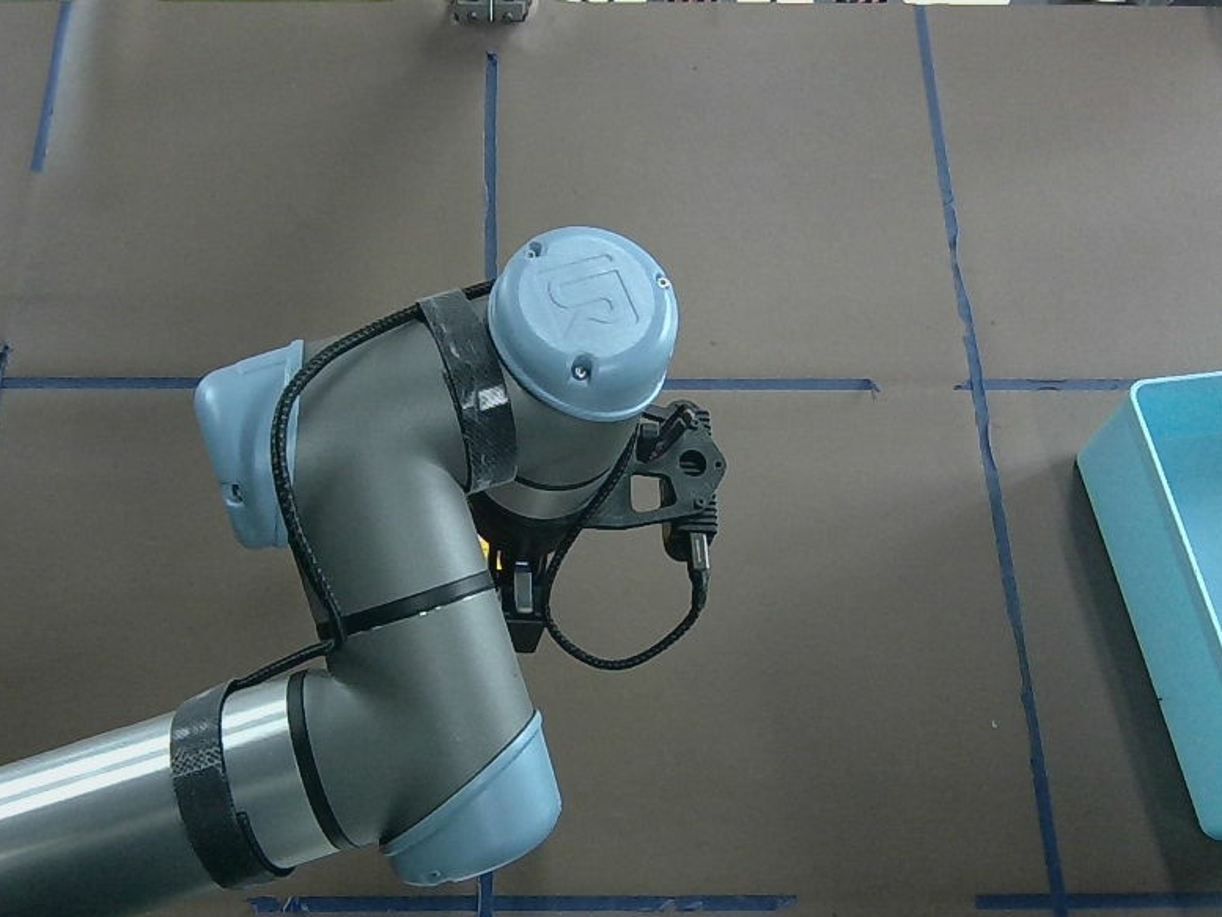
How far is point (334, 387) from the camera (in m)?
0.424
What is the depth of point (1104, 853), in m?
0.773
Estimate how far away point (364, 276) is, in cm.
93.5
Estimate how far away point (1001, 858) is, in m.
0.770
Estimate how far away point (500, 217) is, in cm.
95.4
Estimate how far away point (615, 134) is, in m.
0.986
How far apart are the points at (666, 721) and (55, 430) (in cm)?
53.4
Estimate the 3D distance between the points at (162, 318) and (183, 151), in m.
0.168
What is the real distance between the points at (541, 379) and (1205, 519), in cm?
68.1
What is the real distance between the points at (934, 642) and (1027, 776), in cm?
11.2
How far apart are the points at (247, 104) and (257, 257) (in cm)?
16.2
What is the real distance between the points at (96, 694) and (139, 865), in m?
0.415
